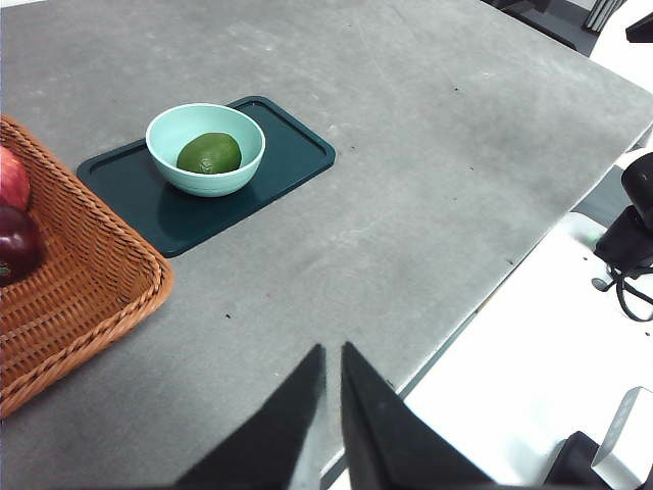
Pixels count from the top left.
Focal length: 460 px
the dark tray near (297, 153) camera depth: 22.9 inches.
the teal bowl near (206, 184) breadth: 4.7 inches.
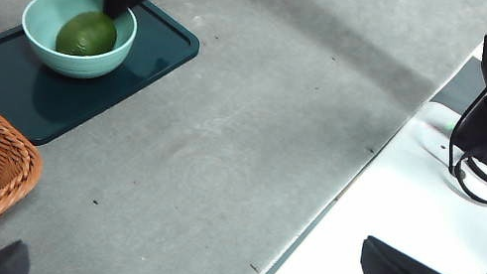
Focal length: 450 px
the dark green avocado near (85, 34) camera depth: 19.3 inches.
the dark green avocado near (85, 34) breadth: 2.5 inches.
